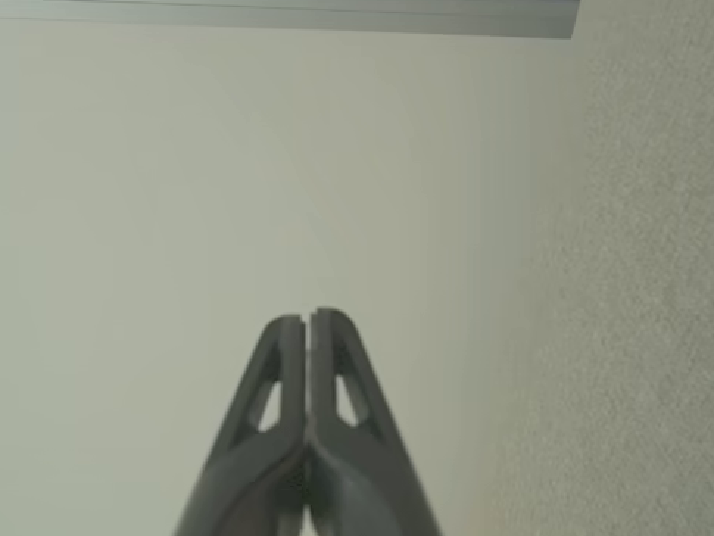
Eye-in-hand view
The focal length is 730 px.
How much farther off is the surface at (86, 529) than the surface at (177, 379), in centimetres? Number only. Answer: 14.9
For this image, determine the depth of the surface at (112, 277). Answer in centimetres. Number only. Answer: 84.9
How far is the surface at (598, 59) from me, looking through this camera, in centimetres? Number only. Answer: 35.7
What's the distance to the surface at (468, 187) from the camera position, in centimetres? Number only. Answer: 81.0
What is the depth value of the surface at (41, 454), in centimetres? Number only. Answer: 99.7
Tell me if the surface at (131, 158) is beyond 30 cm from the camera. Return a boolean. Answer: True
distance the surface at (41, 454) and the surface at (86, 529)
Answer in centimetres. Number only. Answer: 16.7
